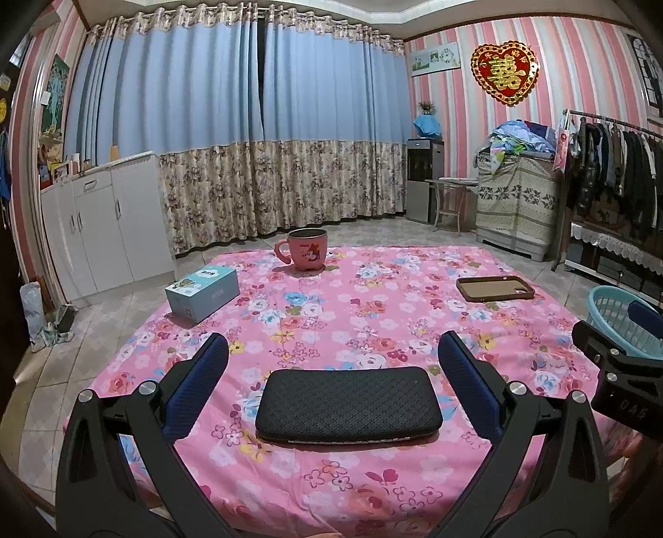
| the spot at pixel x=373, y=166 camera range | 9 feet |
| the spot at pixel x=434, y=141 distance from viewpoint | 8 feet |
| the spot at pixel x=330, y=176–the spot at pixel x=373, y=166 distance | 2 feet |
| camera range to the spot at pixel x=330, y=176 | 9 feet |
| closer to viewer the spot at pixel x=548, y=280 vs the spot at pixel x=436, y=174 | the spot at pixel x=548, y=280 |
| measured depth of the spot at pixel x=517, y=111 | 6 feet |
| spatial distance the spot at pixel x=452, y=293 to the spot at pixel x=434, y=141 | 9 feet |
